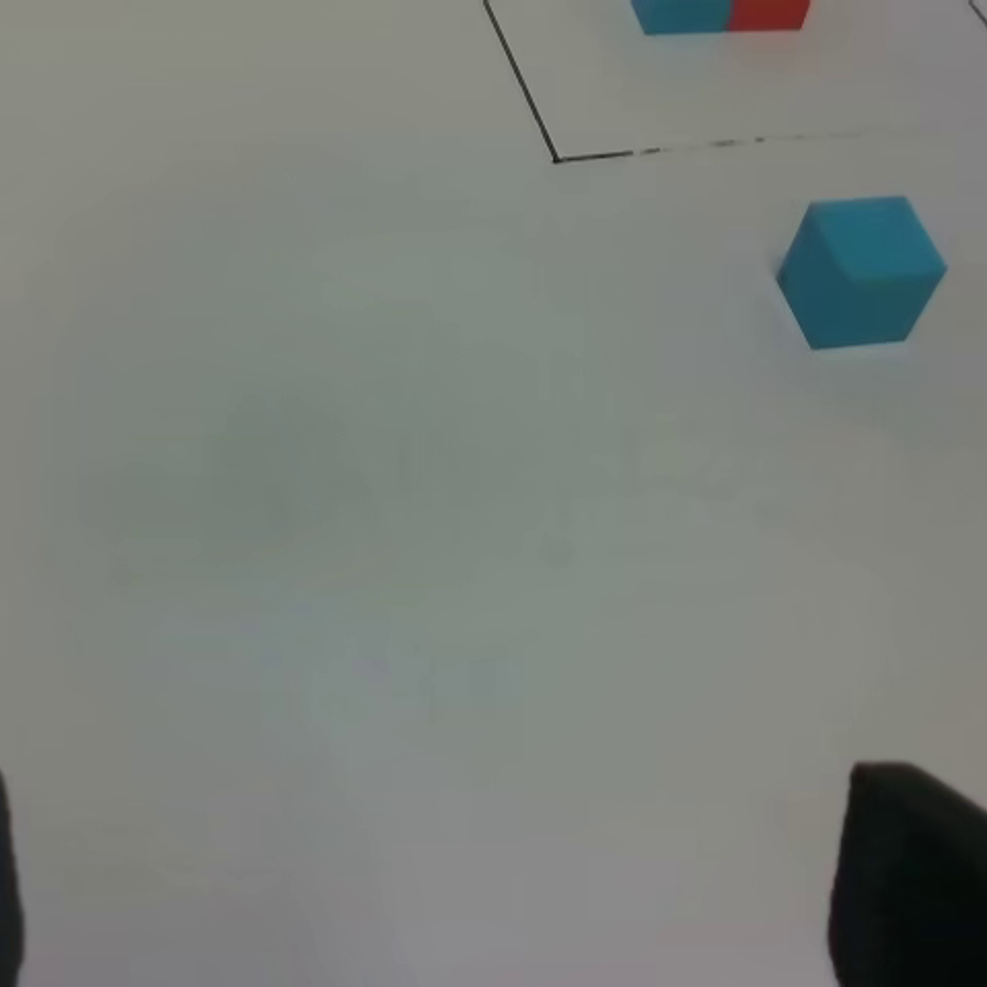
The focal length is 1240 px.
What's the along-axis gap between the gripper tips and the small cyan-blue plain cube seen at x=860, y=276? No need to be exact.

~33 centimetres

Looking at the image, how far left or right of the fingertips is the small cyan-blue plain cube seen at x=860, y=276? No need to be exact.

Right by 16 centimetres

